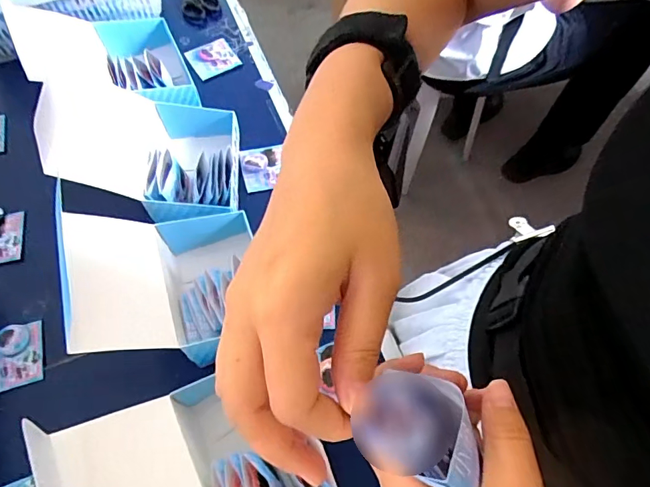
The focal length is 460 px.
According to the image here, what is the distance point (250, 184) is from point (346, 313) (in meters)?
0.450

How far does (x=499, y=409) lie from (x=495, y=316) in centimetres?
14.8

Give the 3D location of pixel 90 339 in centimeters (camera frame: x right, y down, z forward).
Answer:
(-19.3, 7.9, 37.1)

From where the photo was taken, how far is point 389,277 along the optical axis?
172 millimetres

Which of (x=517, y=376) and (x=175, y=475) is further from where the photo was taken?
(x=175, y=475)

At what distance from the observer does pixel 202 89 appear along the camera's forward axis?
67.2cm

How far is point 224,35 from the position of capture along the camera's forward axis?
2.396 feet

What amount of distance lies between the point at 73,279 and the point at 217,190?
0.190 metres

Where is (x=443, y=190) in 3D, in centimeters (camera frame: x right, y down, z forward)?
(42.3, -19.0, 163.1)

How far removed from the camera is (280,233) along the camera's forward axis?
17.1cm

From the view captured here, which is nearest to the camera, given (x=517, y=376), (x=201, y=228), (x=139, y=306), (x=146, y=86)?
(x=517, y=376)

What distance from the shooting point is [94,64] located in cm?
57.8

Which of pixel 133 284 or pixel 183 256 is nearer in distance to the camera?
pixel 133 284

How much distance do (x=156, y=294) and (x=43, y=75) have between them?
29.9cm

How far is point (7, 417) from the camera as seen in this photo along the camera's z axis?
0.463m

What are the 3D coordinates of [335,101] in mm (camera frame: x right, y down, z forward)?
(4, -62, 198)

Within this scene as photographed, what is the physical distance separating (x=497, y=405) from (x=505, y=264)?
20.9 cm

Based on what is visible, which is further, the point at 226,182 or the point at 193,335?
the point at 226,182

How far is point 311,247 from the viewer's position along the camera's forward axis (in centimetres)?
16.1

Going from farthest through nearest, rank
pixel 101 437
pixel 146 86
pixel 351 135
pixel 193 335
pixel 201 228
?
pixel 146 86, pixel 201 228, pixel 193 335, pixel 101 437, pixel 351 135

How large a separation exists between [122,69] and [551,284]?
1.921ft

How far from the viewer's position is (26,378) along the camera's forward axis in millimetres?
478

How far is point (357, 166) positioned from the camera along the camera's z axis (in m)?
0.183
